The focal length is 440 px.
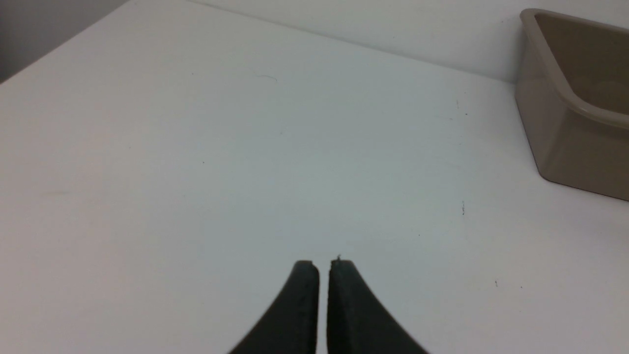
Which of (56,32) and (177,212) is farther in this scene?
(56,32)

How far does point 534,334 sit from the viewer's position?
29.2 cm

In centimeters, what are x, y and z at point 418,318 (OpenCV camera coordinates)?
(6.5, 8.7, 28.3)

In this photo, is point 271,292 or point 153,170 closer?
point 271,292

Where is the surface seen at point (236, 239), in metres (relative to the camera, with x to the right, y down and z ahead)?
(-0.054, 0.039, 0.300)

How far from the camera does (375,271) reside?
30.4cm

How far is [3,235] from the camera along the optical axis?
26.7 centimetres

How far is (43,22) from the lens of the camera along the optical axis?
608mm

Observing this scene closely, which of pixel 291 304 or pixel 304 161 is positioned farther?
pixel 304 161

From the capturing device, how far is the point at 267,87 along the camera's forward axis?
44.6 cm

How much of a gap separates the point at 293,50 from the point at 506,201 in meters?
0.284

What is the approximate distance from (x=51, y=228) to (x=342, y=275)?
0.244m

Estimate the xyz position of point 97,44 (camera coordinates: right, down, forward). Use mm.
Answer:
(-217, -137, 441)

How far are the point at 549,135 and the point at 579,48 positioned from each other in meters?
0.163

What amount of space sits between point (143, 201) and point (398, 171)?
0.682 ft

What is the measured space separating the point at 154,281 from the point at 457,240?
21.8 cm

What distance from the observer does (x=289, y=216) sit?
0.325 m

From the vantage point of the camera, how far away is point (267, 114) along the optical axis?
0.412m

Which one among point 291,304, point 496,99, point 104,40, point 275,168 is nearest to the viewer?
point 291,304

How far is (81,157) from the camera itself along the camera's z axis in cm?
32.8

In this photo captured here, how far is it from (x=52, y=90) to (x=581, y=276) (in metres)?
0.451

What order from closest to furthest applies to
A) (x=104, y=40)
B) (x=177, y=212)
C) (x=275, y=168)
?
(x=177, y=212) → (x=275, y=168) → (x=104, y=40)

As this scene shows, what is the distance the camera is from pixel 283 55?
1.638ft
